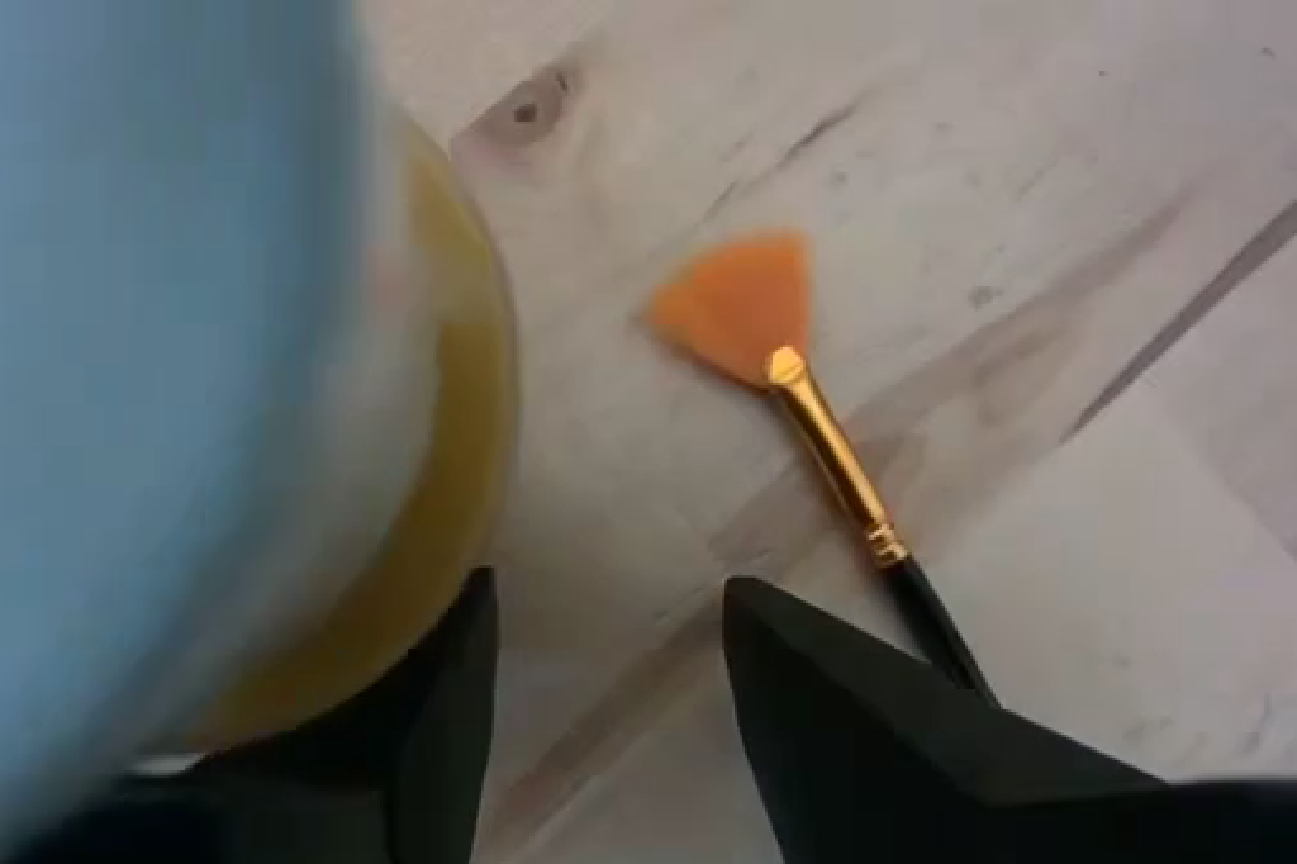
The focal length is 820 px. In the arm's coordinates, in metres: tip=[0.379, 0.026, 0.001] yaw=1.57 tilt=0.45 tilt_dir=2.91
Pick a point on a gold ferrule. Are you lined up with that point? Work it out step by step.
Gold ferrule: at (791, 378)
Where the gripper would land: (612, 607)
Error right in the picture ~ 0.020 m
Error up in the picture ~ 0.029 m
Picture right, in the arm's axes = (cos(yaw), sin(yaw)) = (cos(1.57), sin(1.57)) = (0.001, 1.000)
Picture up, in the arm's axes = (-sin(yaw), cos(yaw)) = (-1.000, 0.001)
Move = error right * picture right + error up * picture up = 0.020 * (0.001, 1.000) + 0.029 * (-1.000, 0.001) = (-0.029, 0.020) m
Target = tip + move = (0.379, 0.026) + (-0.029, 0.020) = (0.350, 0.046) m
Distance to move = sqrt((-0.029)**2 + 0.020**2) = 0.035 m
Lined up (within 0.02 m)? 0.035 >= 0.02, so no
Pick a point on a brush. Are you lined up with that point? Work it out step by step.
Brush: at (728, 312)
Where the gripper would land: (612, 607)
Error right in the picture ~ 0.012 m
Error up in the picture ~ 0.037 m
Picture right, in the arm's axes = (cos(yaw), sin(yaw)) = (cos(1.57), sin(1.57)) = (0.001, 1.000)
Picture up, in the arm's axes = (-sin(yaw), cos(yaw)) = (-1.000, 0.001)
Move = error right * picture right + error up * picture up = 0.012 * (0.001, 1.000) + 0.037 * (-1.000, 0.001) = (-0.037, 0.012) m
Target = tip + move = (0.379, 0.026) + (-0.037, 0.012) = (0.342, 0.038) m
Distance to move = sqrt((-0.037)**2 + 0.012**2) = 0.039 m
Lined up (within 0.02 m)? 0.039 >= 0.02, so no
